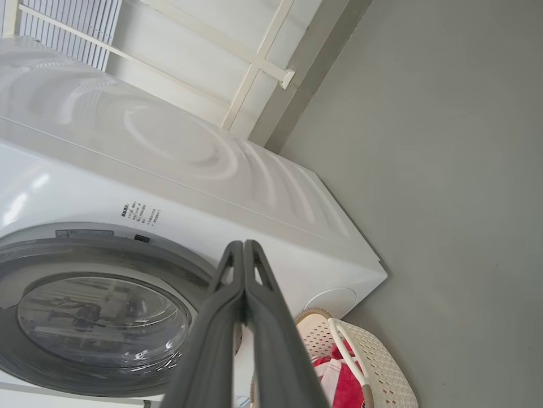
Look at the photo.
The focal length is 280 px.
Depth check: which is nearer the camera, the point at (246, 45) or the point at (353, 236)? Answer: The point at (353, 236)
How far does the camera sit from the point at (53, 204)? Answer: 0.329 m
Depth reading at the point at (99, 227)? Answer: 0.351 m
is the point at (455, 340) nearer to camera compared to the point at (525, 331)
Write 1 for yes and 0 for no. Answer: 0
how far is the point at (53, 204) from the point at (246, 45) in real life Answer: 1.045 m
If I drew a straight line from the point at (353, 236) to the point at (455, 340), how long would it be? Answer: 0.231 m
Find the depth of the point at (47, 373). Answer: 0.499 m
